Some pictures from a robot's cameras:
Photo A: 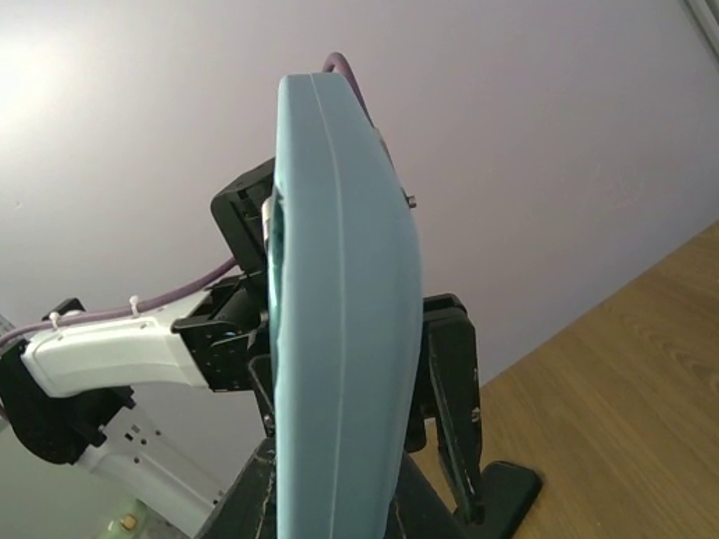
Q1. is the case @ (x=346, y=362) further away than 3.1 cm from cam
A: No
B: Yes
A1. B

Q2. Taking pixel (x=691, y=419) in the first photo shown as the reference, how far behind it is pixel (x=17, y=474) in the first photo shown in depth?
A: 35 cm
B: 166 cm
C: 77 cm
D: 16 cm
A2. A

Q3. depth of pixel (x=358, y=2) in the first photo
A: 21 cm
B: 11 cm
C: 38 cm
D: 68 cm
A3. D

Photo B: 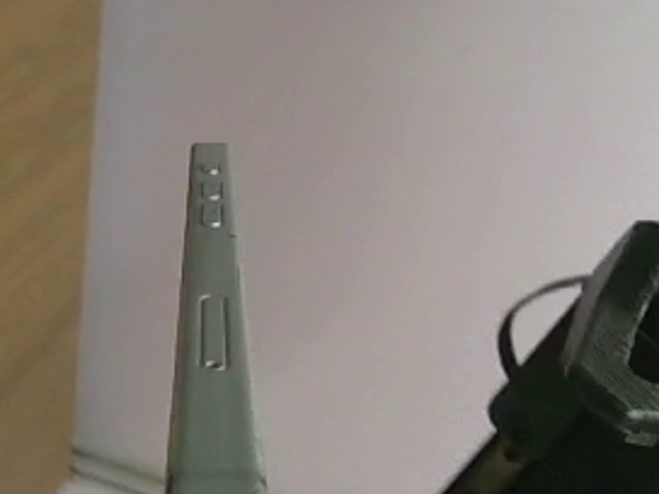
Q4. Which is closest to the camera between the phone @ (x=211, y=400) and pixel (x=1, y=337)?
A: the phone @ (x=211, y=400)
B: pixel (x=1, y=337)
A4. A

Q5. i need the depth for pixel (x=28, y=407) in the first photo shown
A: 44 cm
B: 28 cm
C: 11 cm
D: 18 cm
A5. A

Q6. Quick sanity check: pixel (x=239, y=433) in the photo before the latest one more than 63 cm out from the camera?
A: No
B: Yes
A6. B

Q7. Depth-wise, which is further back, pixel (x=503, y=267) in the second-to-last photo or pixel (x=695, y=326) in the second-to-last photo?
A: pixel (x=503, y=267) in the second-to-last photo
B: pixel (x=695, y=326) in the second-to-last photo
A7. A

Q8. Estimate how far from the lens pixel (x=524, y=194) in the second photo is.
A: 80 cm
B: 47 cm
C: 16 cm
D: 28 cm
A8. A

